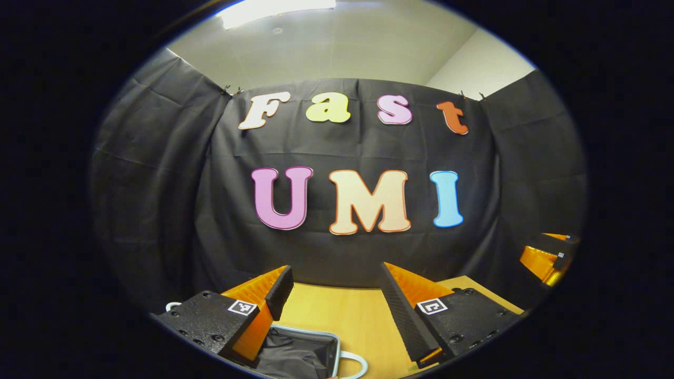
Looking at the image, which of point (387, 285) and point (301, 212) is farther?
point (301, 212)

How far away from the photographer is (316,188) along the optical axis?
27.17 inches

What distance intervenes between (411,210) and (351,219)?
0.25 m

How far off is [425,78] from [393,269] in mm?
2485

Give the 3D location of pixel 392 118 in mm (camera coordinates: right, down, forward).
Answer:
(277, -422, 724)

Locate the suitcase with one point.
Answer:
(303, 355)

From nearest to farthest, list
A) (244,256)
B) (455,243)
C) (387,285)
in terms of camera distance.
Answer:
(387,285) < (455,243) < (244,256)

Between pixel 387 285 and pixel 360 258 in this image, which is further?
pixel 360 258

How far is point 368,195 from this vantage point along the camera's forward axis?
66.1 centimetres

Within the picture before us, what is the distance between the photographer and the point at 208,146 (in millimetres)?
740

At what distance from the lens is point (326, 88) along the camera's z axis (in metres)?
0.79

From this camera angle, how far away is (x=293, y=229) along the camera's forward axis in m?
0.69

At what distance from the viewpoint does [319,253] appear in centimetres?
67.1

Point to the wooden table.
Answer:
[347,316]

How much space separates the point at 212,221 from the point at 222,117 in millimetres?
717

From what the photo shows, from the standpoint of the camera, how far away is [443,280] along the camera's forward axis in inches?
22.95

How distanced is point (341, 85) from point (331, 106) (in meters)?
0.21

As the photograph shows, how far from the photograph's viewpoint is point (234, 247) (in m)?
0.73

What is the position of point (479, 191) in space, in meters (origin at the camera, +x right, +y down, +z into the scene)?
(0.683, -0.011, 0.591)
